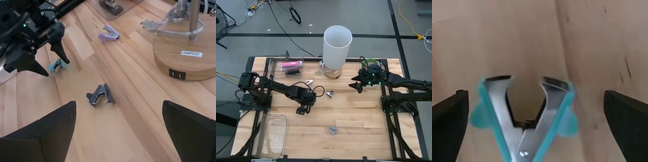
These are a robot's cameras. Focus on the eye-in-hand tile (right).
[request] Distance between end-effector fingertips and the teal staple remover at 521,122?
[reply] About 0.6 inches
